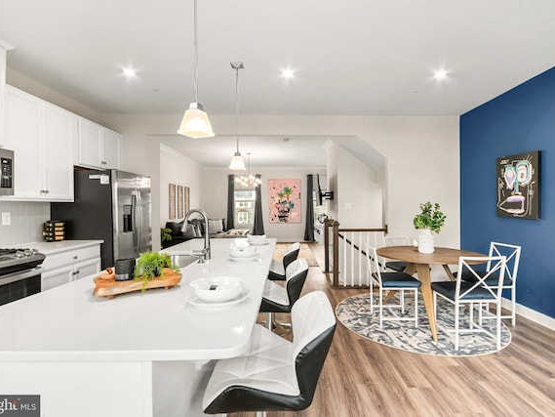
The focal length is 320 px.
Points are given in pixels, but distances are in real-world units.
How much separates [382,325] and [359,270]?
170cm

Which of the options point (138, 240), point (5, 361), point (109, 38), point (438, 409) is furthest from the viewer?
point (138, 240)

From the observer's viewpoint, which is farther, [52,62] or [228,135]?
[228,135]

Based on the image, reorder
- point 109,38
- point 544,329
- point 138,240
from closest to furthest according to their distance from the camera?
point 109,38 → point 544,329 → point 138,240

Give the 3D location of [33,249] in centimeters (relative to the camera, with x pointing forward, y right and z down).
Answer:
(292, -217, 37)

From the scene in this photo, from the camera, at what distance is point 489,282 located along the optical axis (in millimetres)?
3177

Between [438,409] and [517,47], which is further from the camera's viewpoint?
[517,47]

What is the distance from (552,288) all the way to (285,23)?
3.63 meters

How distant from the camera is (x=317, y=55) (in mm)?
2951

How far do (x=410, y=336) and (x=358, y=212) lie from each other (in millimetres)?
3416

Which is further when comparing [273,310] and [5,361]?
[273,310]

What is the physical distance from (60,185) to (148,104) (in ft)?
5.09

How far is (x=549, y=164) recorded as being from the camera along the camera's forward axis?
3.27 meters

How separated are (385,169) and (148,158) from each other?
3680mm

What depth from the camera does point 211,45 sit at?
9.15ft

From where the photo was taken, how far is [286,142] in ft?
23.4

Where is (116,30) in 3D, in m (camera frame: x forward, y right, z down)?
(2.56, -1.26, -1.39)

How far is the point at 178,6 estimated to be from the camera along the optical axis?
2.24 meters

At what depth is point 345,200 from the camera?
6306 millimetres

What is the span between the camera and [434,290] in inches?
125

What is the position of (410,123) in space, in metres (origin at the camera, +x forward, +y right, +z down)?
(4.93, 2.05, -1.31)

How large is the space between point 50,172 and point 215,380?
3188 mm

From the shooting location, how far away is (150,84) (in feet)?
12.1
